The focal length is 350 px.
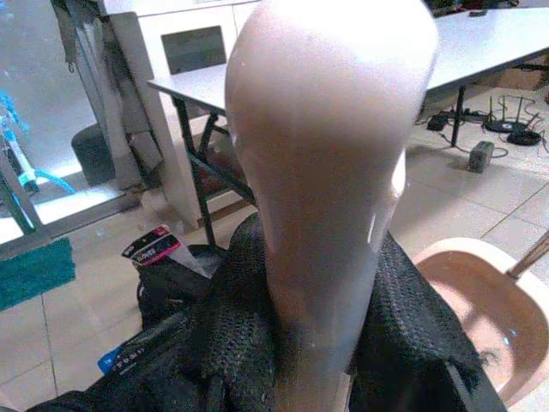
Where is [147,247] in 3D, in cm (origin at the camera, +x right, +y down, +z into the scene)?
(-31.8, 9.8, 85.5)

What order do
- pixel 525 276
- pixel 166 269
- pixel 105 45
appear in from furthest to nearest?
pixel 105 45
pixel 166 269
pixel 525 276

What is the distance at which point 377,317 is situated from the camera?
0.199 feet

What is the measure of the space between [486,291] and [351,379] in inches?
22.21

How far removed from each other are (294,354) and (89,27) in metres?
1.581

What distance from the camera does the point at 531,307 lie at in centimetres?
48.5

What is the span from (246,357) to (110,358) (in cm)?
80.9

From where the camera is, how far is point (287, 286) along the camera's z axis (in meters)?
0.058

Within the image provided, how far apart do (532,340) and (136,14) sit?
1.249 m

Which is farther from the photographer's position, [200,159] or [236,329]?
[200,159]

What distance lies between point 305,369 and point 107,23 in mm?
1556

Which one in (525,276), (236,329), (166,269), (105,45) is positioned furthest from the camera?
(105,45)

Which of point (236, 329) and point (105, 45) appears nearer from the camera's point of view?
point (236, 329)

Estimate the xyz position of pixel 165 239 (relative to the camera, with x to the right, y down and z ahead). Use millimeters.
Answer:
(-272, 77, 851)

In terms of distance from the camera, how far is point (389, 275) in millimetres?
65

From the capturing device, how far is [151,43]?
3.677ft

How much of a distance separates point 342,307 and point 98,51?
1557 mm

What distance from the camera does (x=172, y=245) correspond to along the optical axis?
857 mm

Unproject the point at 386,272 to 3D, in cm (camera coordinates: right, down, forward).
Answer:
(2.0, 1.2, 6.6)

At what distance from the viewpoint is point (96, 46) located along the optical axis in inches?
51.71

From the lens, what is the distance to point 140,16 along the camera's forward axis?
1077 millimetres

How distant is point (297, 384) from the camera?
7.1 centimetres

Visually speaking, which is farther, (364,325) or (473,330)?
(473,330)
